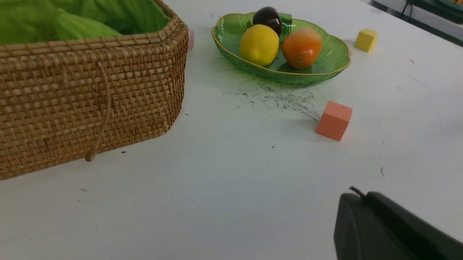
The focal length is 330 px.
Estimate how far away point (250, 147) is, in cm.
40.5
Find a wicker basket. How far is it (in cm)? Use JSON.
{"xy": [92, 89], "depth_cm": 30.2}
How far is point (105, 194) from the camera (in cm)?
31.2
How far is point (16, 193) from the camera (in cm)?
29.2
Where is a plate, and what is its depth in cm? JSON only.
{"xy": [331, 62], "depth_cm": 56.9}
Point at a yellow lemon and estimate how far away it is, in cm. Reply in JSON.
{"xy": [259, 42], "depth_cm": 51.9}
